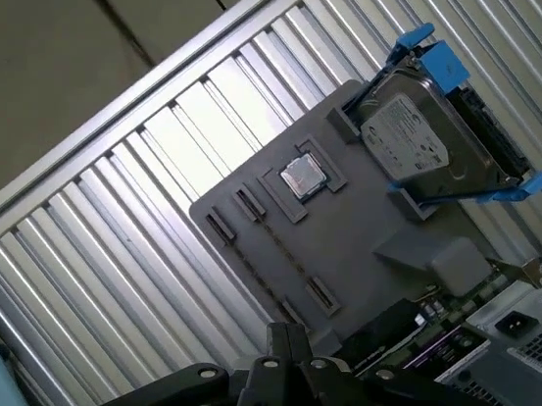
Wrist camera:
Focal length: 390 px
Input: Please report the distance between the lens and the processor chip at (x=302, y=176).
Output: About 36.0 centimeters
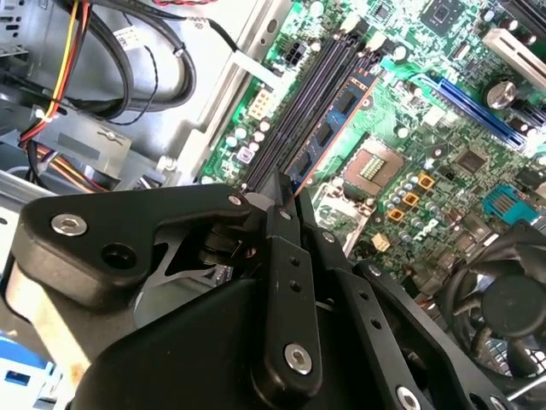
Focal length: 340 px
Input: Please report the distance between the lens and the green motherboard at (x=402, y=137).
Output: About 26.0 centimeters
